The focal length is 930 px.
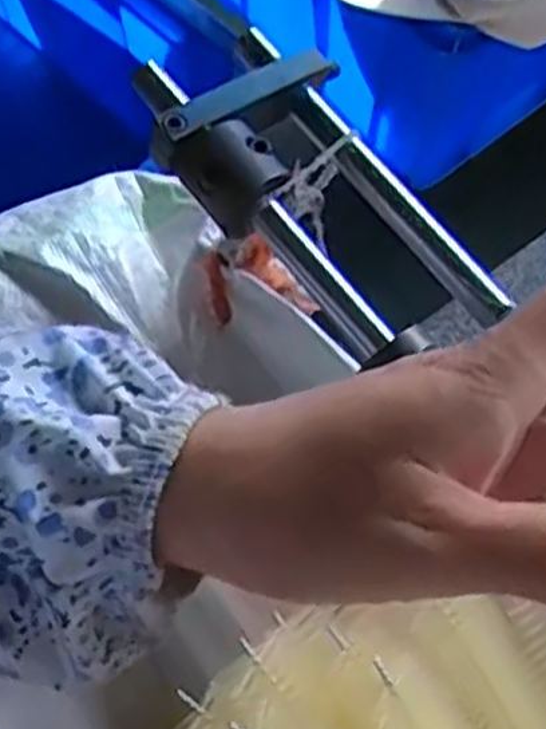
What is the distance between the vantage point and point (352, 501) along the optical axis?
0.19 meters

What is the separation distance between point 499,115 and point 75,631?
807 millimetres

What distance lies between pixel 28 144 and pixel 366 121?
43.4cm

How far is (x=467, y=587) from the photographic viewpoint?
0.19 metres

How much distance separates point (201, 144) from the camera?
405 mm

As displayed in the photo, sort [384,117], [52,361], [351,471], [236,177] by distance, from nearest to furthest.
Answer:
[351,471]
[52,361]
[236,177]
[384,117]

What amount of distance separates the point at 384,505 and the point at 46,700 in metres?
0.35

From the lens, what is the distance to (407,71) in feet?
2.80

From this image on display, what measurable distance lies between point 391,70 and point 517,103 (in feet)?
0.48

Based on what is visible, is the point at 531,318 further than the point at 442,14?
No

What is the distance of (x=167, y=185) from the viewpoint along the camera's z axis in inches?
22.16

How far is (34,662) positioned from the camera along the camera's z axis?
0.741 ft

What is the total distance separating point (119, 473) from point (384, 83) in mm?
727

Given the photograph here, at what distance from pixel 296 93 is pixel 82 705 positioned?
0.32 metres

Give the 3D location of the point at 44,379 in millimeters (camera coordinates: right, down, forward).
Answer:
(-53, 4, 212)

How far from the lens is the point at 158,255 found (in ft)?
1.84

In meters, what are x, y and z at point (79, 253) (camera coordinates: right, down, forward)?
(-0.106, -0.060, 0.507)

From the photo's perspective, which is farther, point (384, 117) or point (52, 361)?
point (384, 117)

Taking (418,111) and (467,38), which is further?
(418,111)

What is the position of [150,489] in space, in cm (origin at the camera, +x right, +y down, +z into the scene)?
(-2.6, 2.7, 19.8)

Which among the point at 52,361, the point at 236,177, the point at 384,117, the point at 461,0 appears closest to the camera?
the point at 52,361

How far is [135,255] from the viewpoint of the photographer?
0.53m

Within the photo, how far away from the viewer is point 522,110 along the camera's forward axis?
92.7cm
